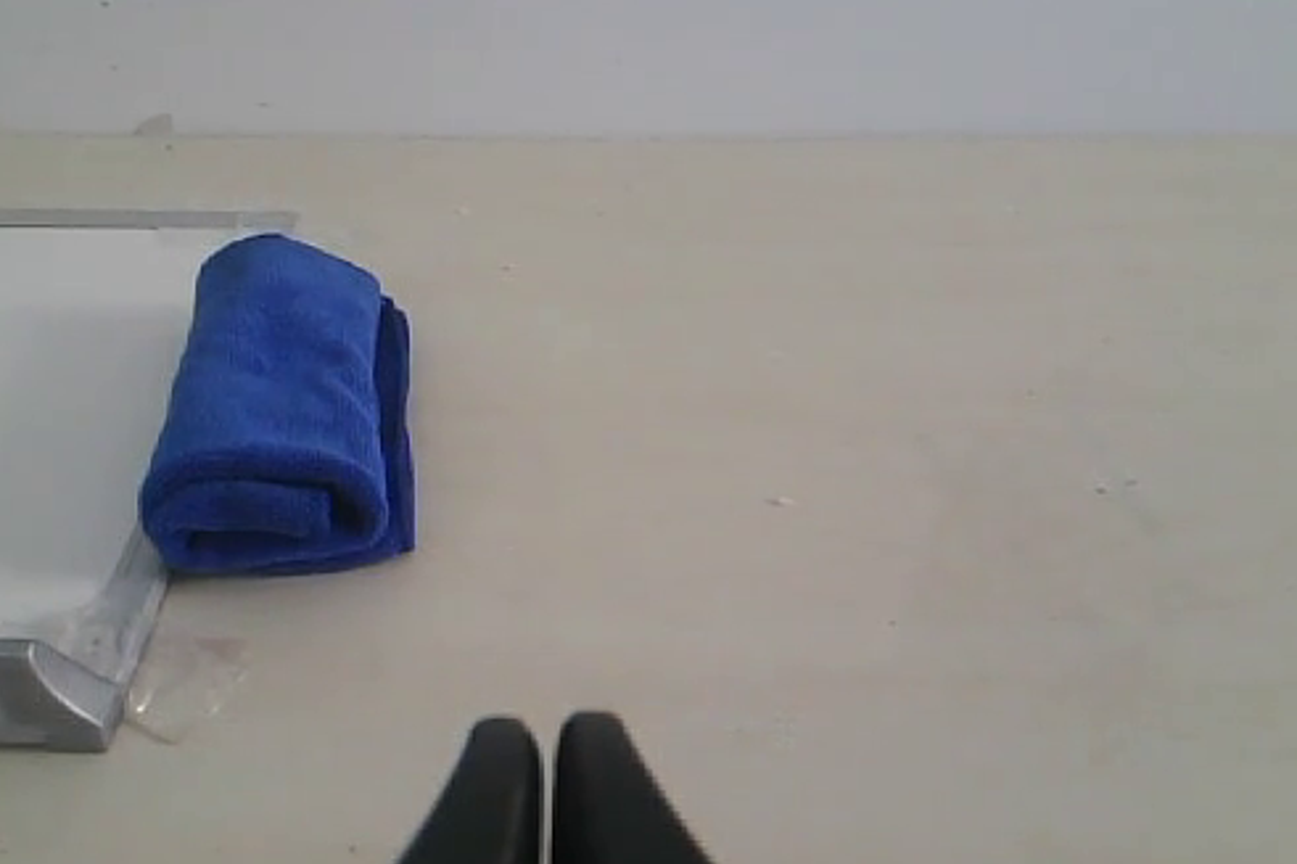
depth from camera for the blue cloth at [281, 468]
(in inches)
14.7 in
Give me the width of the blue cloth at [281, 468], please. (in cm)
8.0 cm
